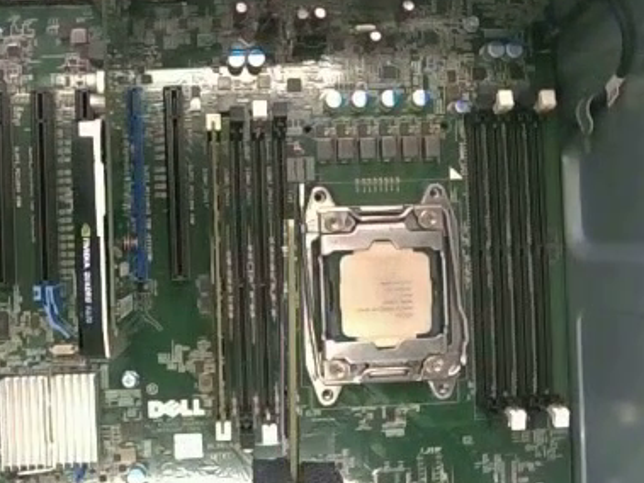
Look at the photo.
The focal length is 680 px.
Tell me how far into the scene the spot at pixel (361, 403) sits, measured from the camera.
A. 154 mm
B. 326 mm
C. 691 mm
B
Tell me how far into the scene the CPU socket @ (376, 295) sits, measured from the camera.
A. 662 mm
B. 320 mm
B
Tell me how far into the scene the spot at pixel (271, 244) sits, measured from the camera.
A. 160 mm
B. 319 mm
B
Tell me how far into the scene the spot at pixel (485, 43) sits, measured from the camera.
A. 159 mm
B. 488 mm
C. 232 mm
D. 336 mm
D
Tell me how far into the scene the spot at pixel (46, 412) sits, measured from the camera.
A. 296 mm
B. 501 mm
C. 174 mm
A
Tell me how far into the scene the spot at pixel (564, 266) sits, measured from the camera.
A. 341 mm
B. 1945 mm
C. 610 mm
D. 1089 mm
A
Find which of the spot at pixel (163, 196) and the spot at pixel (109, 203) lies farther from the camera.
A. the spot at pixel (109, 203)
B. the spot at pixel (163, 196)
B
